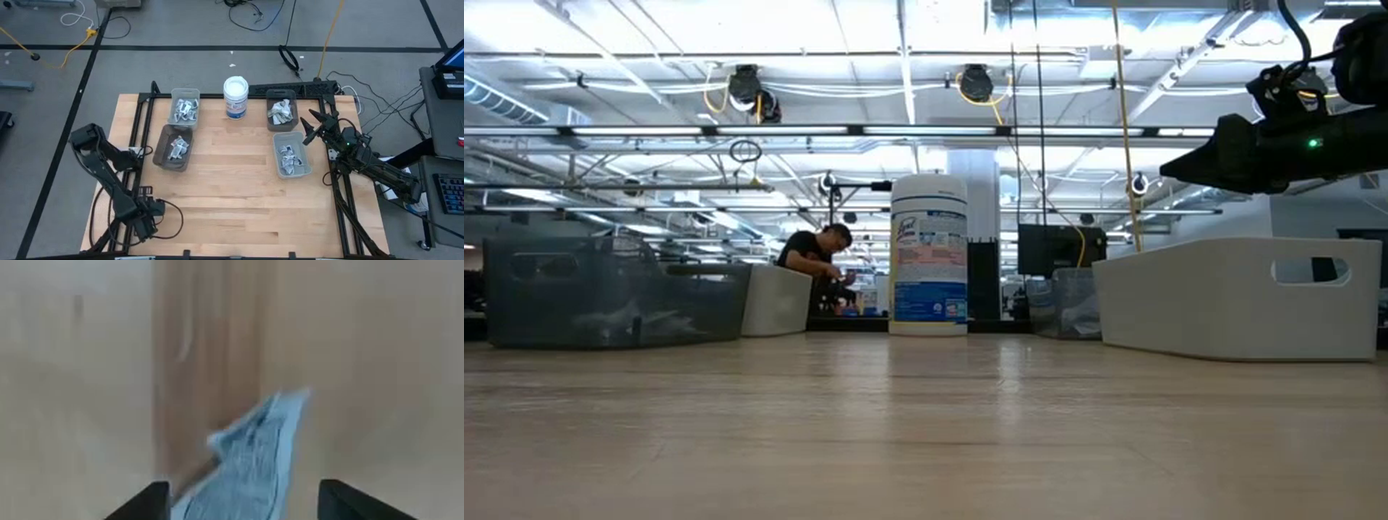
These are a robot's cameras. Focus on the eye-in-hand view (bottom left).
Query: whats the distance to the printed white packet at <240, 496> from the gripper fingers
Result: Approx. 0.004 metres
